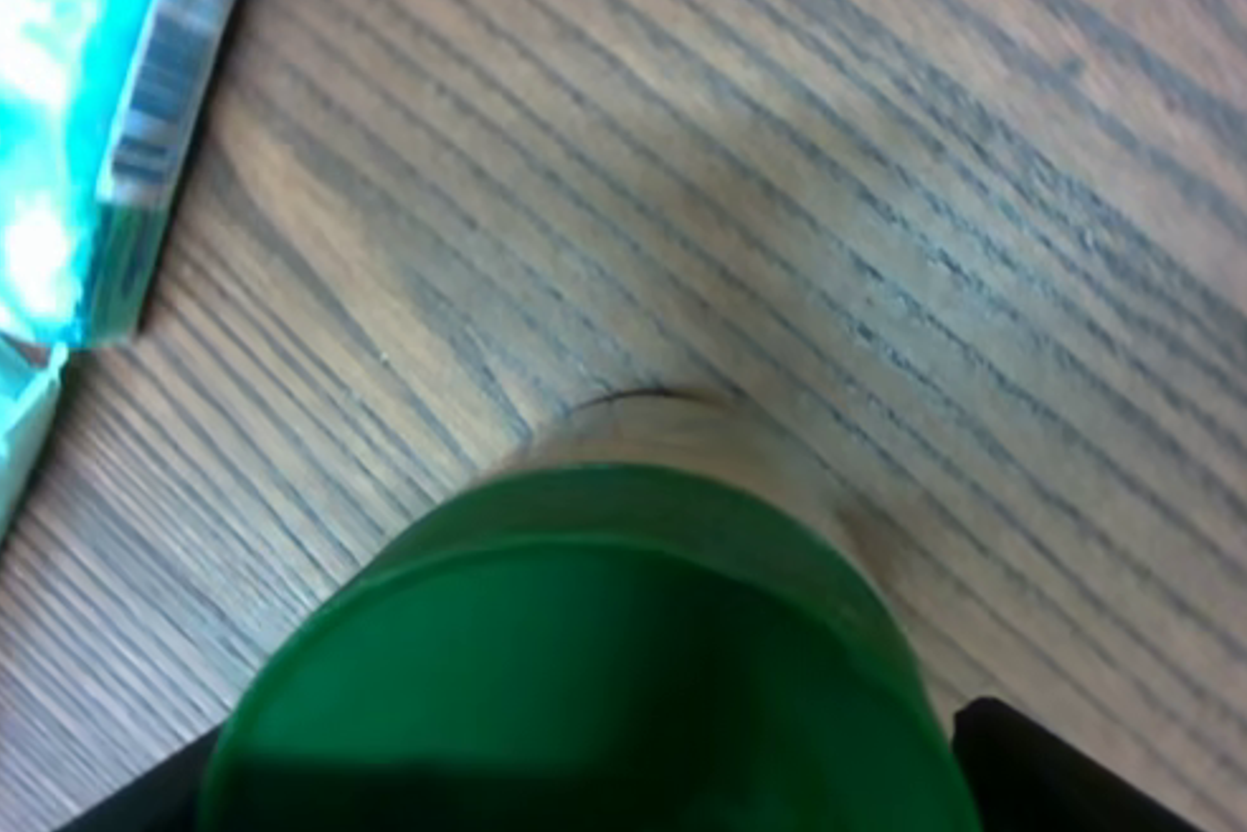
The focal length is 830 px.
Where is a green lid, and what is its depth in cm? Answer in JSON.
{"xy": [594, 706], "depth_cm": 6.3}
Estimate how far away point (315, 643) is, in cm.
6.3
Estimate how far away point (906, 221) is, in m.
0.136
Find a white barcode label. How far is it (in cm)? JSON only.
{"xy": [176, 79], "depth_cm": 12.8}
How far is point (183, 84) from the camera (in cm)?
13.0
